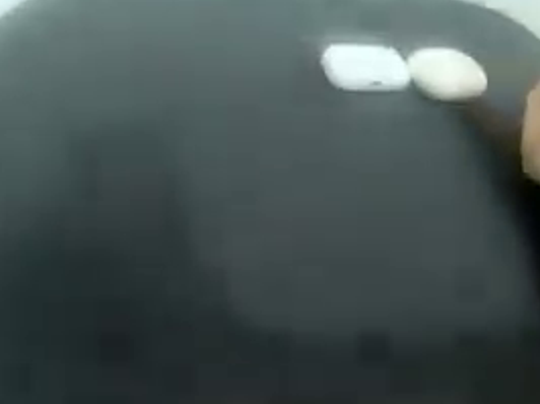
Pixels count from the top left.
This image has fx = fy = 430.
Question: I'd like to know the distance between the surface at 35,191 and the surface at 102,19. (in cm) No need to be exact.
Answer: 26 cm

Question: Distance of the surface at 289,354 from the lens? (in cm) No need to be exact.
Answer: 14 cm

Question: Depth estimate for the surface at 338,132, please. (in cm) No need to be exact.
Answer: 24 cm

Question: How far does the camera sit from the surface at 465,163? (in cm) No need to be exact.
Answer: 23 cm

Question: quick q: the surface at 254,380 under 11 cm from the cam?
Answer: No

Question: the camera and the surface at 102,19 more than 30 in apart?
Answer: No

